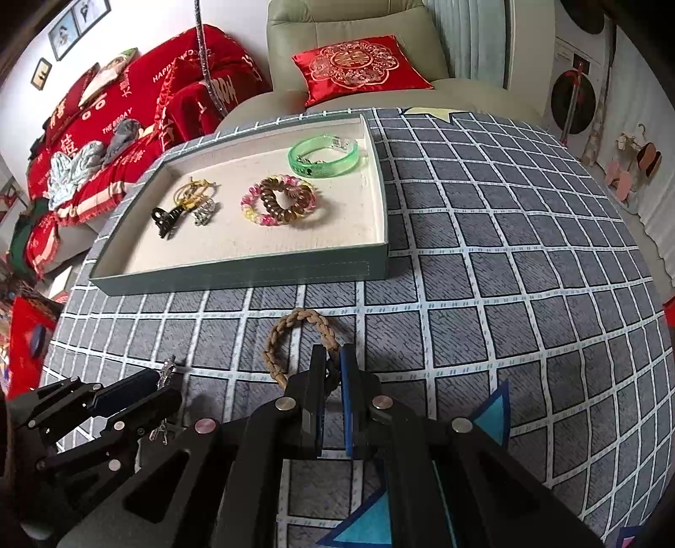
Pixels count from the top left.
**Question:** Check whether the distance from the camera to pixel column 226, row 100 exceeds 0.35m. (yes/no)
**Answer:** Yes

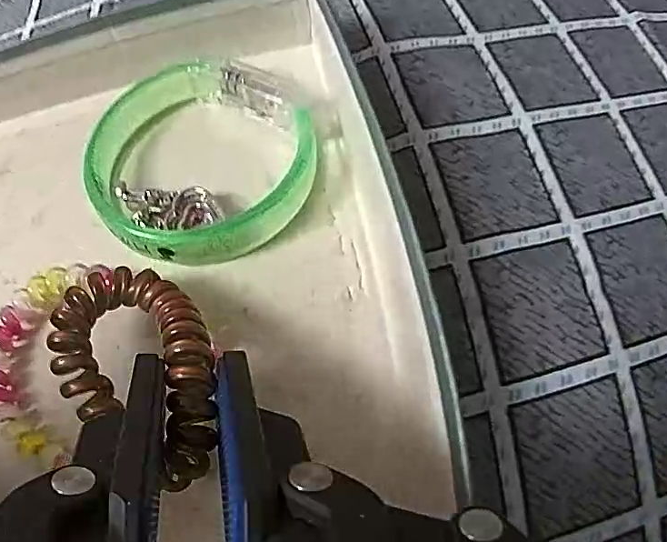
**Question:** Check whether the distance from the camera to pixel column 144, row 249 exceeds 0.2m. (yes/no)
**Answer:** No

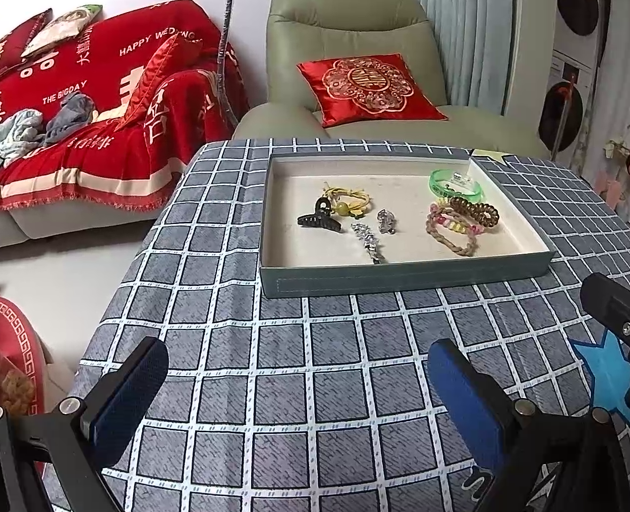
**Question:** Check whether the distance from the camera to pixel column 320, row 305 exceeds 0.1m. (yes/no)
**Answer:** Yes

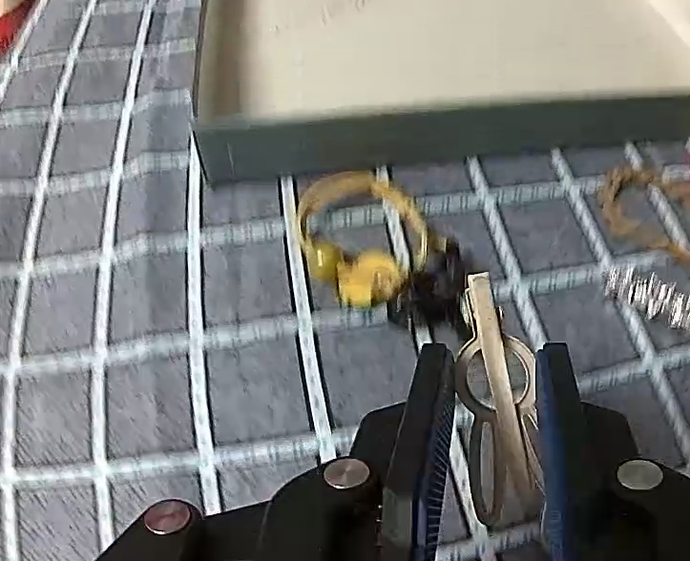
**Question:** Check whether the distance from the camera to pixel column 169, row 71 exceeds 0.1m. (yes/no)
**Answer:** Yes

